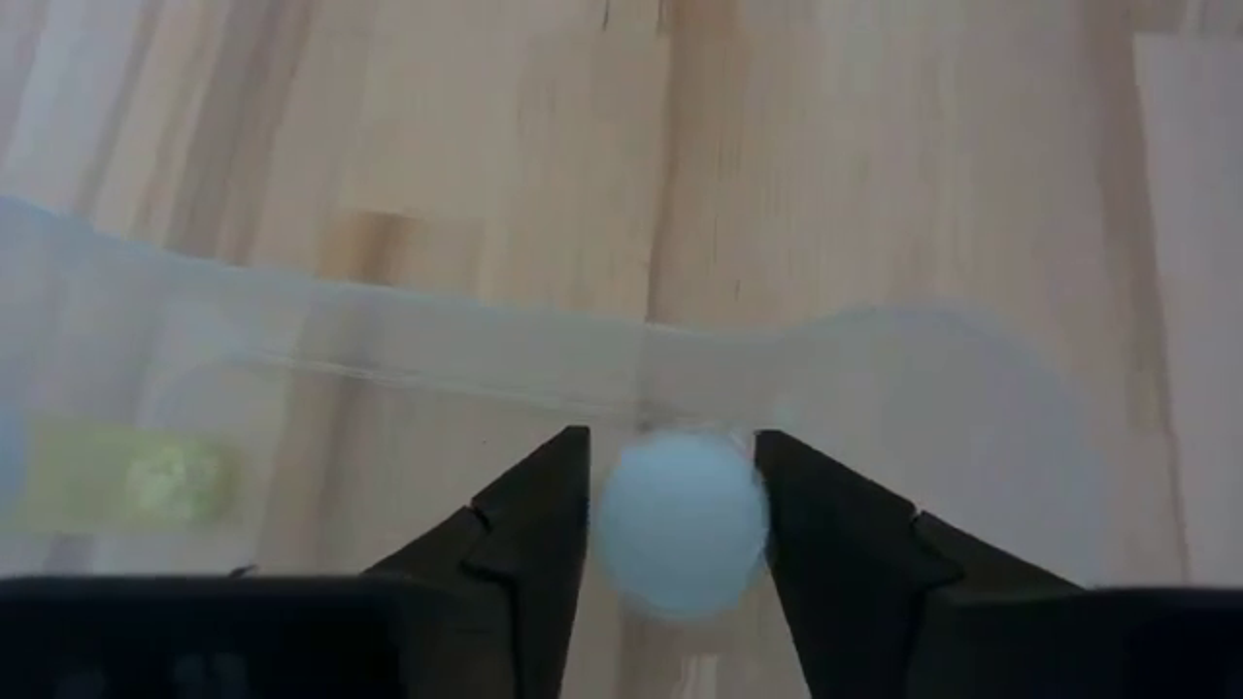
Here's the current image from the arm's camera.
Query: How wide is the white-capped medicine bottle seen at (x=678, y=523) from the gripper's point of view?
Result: around 2.6 cm
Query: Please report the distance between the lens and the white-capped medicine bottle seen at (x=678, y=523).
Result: around 9.0 cm
